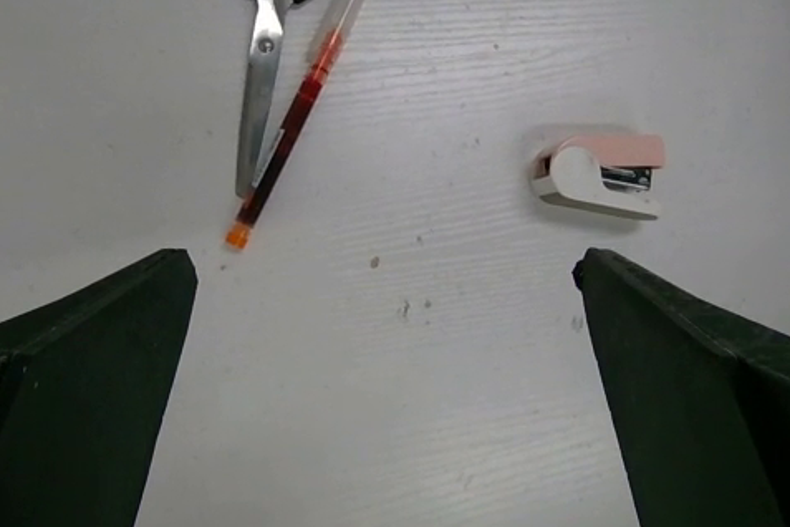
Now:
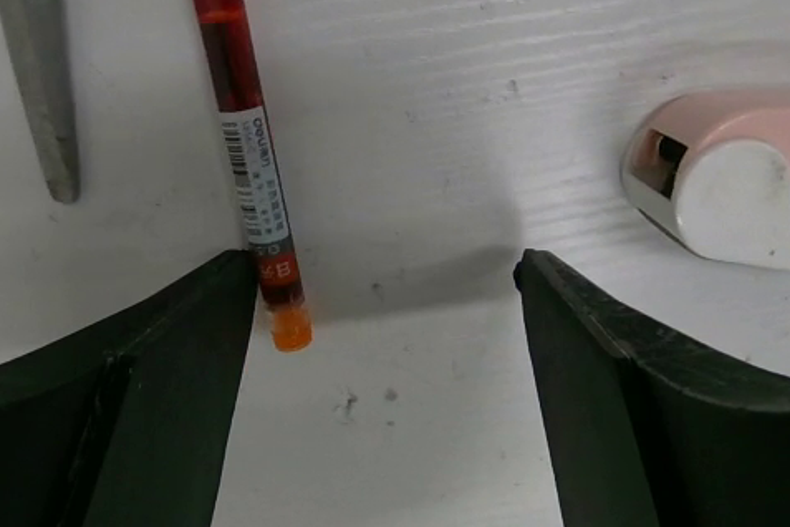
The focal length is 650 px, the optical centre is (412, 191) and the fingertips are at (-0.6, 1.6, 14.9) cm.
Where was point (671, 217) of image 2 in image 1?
[550, 180]
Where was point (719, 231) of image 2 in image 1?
[570, 183]
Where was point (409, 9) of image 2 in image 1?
[428, 106]
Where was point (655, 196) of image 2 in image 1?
[543, 178]
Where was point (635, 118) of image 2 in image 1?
[531, 156]
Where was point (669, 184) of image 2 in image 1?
[548, 168]
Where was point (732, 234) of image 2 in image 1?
[576, 185]
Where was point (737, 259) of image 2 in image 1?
[580, 198]
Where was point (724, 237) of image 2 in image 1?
[573, 186]
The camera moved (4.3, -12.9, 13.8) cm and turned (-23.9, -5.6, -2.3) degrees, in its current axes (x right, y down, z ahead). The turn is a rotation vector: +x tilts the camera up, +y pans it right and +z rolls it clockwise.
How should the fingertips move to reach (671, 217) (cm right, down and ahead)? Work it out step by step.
Same point in image 1: (550, 180)
Lens distortion: small
With the camera's turn undone = (550, 180) rotated by (23.9, 5.6, 2.3) degrees = (643, -107)
Shift in y = -107 - 217 = -324 px
Pixels from centre = -107 - 191 = -298 px
Depth = (focal length * move down - pixels from centre * move ahead) / shift = (650 * (-12.9) - (-298) * 13.8) / (-324) = (-8385 - (-4112.4)) / (-324) = -4272.6 / (-324) = 13.2 cm
Right of the camera = (x - centre x) * depth / focal length = (671 - 412) * 13.2 / 650 = 5.3 cm
Down from the camera = (y - centre y) * depth / focal length = (217 - 191) * 13.2 / 650 = 0.5 cm
From the fingertips = (right, down, depth) - fingertips = (5.3, 0.5, 13.2) - (-0.6, 1.6, 14.9) = (5.9, -1.1, -1.7) cm
Is that point where the fingertips would close? no
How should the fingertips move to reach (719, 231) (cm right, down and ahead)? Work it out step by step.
Same point in image 1: (570, 183)
Lens distortion: small
With the camera's turn undone = (570, 183) rotated by (23.9, 5.6, 2.3) degrees = (666, -103)
Shift in y = -103 - 231 = -334 px
Pixels from centre = -103 - 191 = -294 px
Depth = (focal length * move down - pixels from centre * move ahead) / shift = (650 * (-12.9) - (-294) * 13.8) / (-334) = (-8385 - (-4057.2)) / (-334) = -4327.8 / (-334) = 13.0 cm
Right of the camera = (x - centre x) * depth / focal length = (719 - 412) * 13.0 / 650 = 6.1 cm
Down from the camera = (y - centre y) * depth / focal length = (231 - 191) * 13.0 / 650 = 0.8 cm
From the fingertips = (right, down, depth) - fingertips = (6.1, 0.8, 13.0) - (-0.6, 1.6, 14.9) = (6.7, -0.8, -1.9) cm
Is that point where the fingertips would close? no
